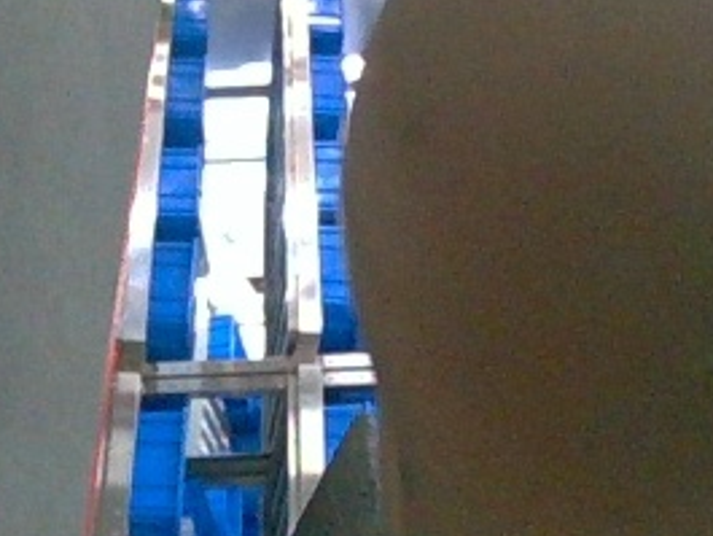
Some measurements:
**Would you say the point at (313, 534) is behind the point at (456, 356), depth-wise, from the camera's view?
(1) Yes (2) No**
(1) Yes

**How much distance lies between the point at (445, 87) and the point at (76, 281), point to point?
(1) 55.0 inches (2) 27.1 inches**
(2) 27.1 inches

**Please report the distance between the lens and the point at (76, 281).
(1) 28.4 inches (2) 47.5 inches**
(1) 28.4 inches

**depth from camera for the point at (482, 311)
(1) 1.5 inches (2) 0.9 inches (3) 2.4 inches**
(3) 2.4 inches

